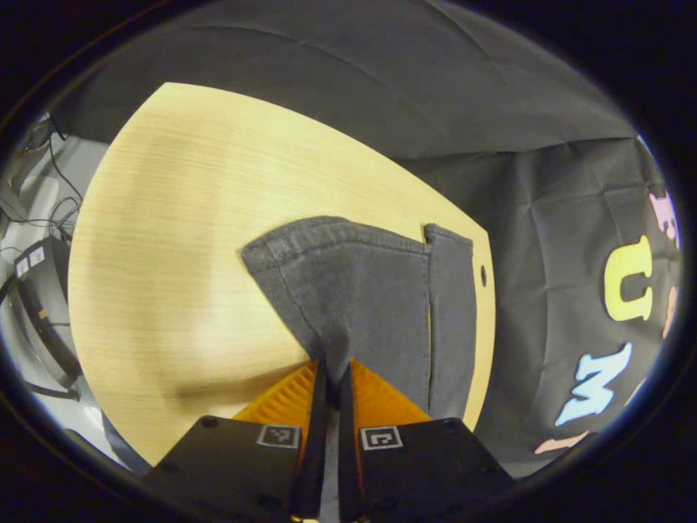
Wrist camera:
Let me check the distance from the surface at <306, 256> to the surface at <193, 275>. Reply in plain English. Around 7.8 cm.
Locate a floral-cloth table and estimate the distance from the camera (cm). This photo doesn't show any floral-cloth table.
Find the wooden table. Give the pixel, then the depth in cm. <168, 240>, 10.7 cm
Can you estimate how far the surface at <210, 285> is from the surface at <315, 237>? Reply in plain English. I get 8.2 cm.
